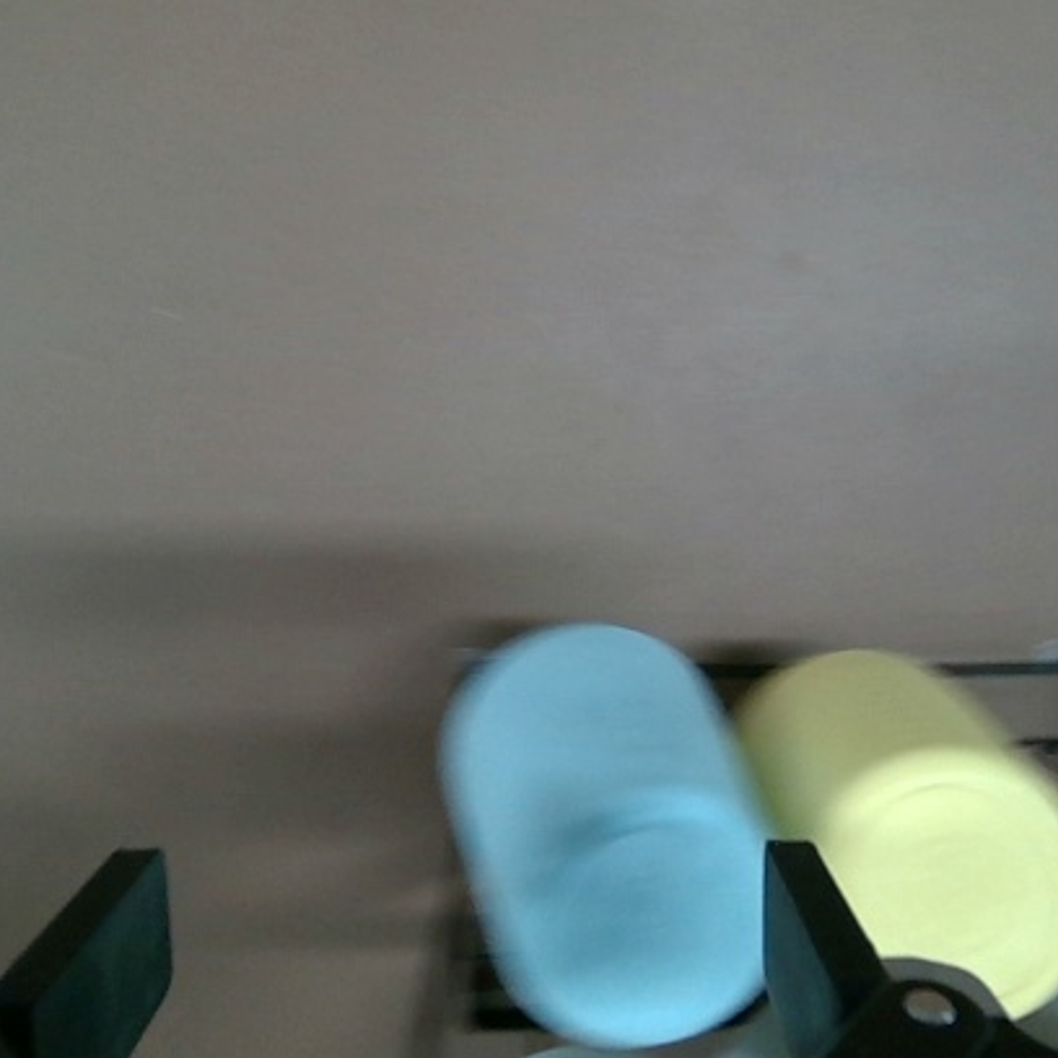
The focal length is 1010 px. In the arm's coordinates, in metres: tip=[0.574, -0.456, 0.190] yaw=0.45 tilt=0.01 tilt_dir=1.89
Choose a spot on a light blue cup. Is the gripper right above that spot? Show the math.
Light blue cup: pixel (610, 828)
Where the gripper would land: (497, 679)
Gap right in the picture ~ 0.026 m
Gap up in the picture ~ -0.015 m
Picture right, in the arm's axes = (cos(yaw), sin(yaw)) = (cos(0.45), sin(0.45)) = (0.900, 0.435)
Picture up, in the arm's axes = (-sin(yaw), cos(yaw)) = (-0.435, 0.900)
Move = gap right * picture right + gap up * picture up = 0.026 * (0.900, 0.435) + (-0.015) * (-0.435, 0.900) = (0.030, -0.002) m
New position = tip + move = (0.574, -0.456) + (0.030, -0.002) = (0.604, -0.458) m
Length of the move = sqrt(0.030**2 + (-0.002)**2) = 0.030 m
Lined up (within 0.02 m)? 0.030 >= 0.02, so no
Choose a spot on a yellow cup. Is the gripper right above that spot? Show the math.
Yellow cup: pixel (960, 854)
Where the gripper would land: (497, 679)
Gap right in the picture ~ 0.096 m
Gap up in the picture ~ -0.019 m
Picture right, in the arm's axes = (cos(yaw), sin(yaw)) = (cos(0.45), sin(0.45)) = (0.900, 0.435)
Picture up, in the arm's axes = (-sin(yaw), cos(yaw)) = (-0.435, 0.900)
Move = gap right * picture right + gap up * picture up = 0.096 * (0.900, 0.435) + (-0.019) * (-0.435, 0.900) = (0.095, 0.025) m
New position = tip + move = (0.574, -0.456) + (0.095, 0.025) = (0.669, -0.431) m
Length of the move = sqrt(0.095**2 + 0.025**2) = 0.098 m
Lined up (within 0.02 m)? 0.098 >= 0.02, so no
